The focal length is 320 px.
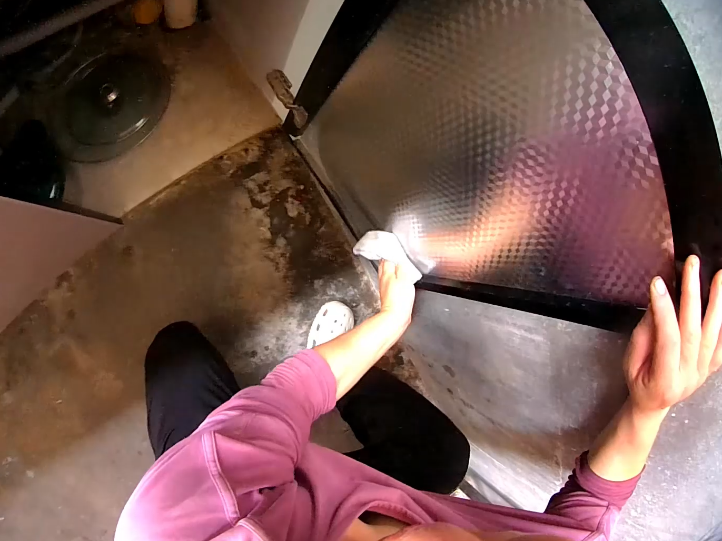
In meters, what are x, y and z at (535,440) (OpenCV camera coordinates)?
(0.341, 0.309, 0.480)

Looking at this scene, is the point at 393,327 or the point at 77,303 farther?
the point at 77,303

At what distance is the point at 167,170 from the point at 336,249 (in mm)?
428

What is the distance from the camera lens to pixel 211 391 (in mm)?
473

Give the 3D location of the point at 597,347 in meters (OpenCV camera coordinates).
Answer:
(0.264, 0.080, 0.277)

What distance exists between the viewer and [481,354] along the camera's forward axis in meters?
0.52

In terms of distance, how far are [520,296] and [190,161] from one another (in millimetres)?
577

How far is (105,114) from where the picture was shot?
0.42 m

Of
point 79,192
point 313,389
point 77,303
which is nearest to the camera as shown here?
point 313,389

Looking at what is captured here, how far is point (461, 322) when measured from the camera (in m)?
0.53

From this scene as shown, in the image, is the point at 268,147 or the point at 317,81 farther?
the point at 268,147

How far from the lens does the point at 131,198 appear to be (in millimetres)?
480

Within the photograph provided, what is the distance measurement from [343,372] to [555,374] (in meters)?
0.29

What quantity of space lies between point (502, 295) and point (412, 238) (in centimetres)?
22.1

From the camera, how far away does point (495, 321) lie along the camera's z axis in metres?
0.45

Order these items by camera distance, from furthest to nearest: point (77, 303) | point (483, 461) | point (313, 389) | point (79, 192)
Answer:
point (483, 461), point (77, 303), point (79, 192), point (313, 389)

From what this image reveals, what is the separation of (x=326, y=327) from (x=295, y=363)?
34.3cm

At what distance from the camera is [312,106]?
459 mm

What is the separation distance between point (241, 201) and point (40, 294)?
57.0 centimetres

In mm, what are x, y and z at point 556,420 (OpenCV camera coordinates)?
(316, 227, 398)

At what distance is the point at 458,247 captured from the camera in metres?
0.55

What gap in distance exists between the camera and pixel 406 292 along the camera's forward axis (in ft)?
1.66

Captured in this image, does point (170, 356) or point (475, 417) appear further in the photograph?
point (475, 417)
